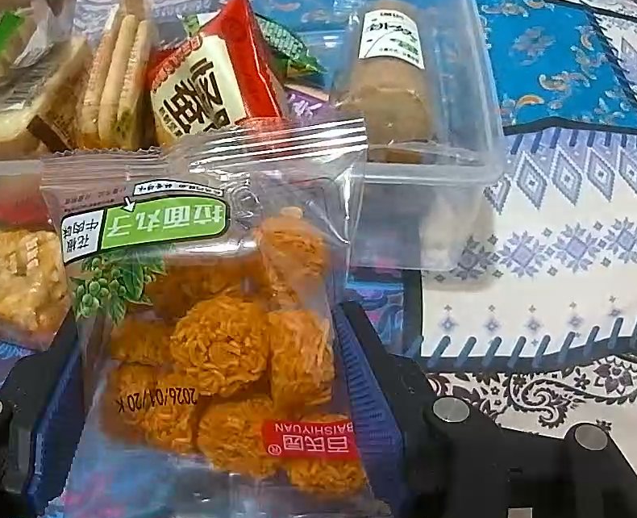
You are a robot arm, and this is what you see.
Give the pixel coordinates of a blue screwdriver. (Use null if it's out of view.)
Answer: null
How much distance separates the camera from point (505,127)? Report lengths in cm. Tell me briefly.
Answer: In this image, the depth of point (505,127) is roughly 22.2 centimetres.
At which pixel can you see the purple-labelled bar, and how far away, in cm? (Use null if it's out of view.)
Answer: null
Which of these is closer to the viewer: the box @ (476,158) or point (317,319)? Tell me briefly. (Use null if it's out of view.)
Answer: Comparing the box @ (476,158) with point (317,319), the nearer to the camera is point (317,319).
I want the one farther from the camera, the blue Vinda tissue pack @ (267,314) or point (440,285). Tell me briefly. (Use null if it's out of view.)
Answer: null
